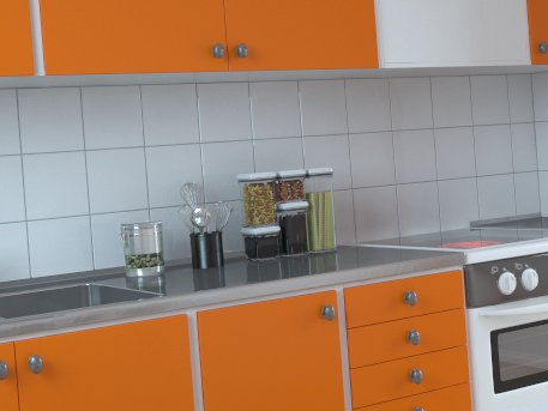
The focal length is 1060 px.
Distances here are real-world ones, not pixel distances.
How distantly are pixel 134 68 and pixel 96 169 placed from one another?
0.44 meters

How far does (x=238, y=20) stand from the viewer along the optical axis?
2934mm

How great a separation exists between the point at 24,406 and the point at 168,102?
3.93 ft

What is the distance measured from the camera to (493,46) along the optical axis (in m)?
3.45

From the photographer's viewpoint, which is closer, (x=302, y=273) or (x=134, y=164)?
(x=302, y=273)

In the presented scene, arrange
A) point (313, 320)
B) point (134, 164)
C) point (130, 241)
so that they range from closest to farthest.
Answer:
point (313, 320)
point (130, 241)
point (134, 164)

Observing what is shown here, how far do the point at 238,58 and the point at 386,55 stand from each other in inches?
20.8

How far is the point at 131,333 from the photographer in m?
2.44

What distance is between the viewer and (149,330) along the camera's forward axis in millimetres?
2457

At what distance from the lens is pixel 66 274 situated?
305 cm

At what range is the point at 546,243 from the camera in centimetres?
312

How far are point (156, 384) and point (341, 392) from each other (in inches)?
20.5

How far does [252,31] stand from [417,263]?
0.79 meters

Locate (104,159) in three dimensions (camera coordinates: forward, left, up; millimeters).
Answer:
(3117, 492, 134)

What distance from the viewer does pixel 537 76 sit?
3.98 metres

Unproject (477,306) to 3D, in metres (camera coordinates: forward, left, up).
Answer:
(2.98, -0.57, -0.28)

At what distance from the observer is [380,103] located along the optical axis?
3.64 metres

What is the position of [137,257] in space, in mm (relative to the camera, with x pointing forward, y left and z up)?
(2955, 376, -142)

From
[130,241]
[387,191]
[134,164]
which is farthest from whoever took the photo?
[387,191]

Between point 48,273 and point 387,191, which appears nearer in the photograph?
point 48,273

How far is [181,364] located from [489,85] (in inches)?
75.3

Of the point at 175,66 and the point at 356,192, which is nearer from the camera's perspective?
the point at 175,66

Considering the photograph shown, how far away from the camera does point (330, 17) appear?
3.09 m
